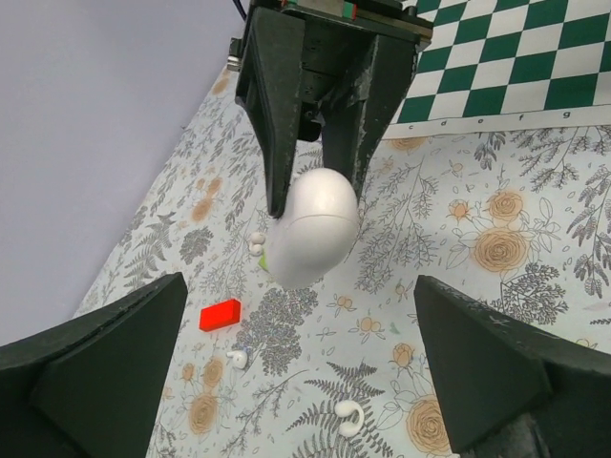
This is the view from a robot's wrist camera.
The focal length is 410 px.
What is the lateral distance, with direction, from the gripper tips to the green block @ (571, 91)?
Right 241 mm
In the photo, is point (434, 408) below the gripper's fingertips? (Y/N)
Y
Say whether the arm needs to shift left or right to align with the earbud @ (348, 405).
Right
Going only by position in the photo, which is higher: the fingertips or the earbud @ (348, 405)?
The fingertips
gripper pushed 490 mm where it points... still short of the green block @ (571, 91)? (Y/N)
N
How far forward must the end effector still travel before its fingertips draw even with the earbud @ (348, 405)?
24 mm
